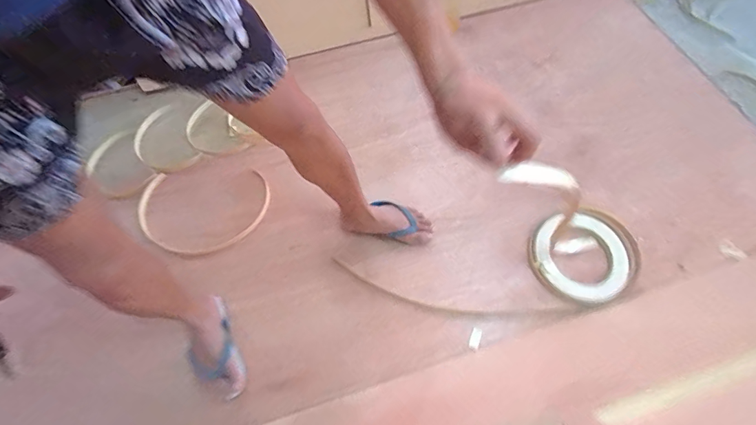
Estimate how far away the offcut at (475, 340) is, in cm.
90.3
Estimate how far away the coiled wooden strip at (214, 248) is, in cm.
109.8
